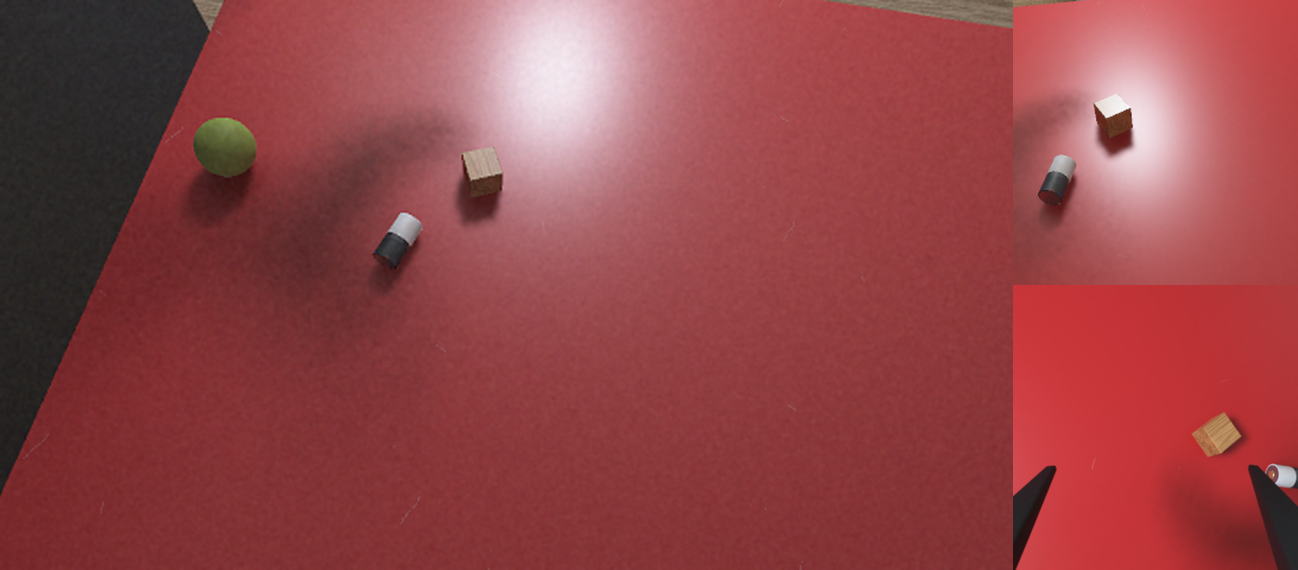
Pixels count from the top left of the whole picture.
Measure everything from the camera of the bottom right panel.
**Which one's nearer, pixel (x=1223, y=513) or pixel (x=1114, y=553)?
a: pixel (x=1114, y=553)
b: pixel (x=1223, y=513)**
a

**How far into the scene is the battery @ (x=1290, y=477), counting from the camera?
a: 187 millimeters
b: 320 millimeters**
b

**What's the depth of pixel (x=1223, y=394) in this frame?
a: 584 millimeters
b: 349 millimeters**
b

**what is distance of the cube @ (x=1216, y=435) to the camera
a: 966 millimeters
b: 296 millimeters
c: 534 millimeters**
b

